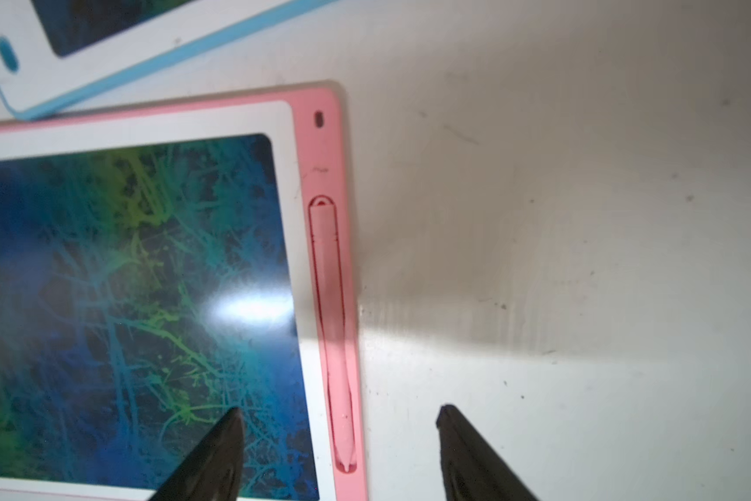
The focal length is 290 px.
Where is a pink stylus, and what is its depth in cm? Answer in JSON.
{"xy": [321, 209], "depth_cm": 10.7}
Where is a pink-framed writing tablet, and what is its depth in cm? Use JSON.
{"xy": [131, 247], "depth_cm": 11.8}
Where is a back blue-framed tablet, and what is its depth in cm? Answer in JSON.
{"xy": [61, 50], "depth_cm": 9.9}
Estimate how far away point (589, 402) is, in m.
0.12
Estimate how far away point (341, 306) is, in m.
0.12
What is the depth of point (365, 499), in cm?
14.5
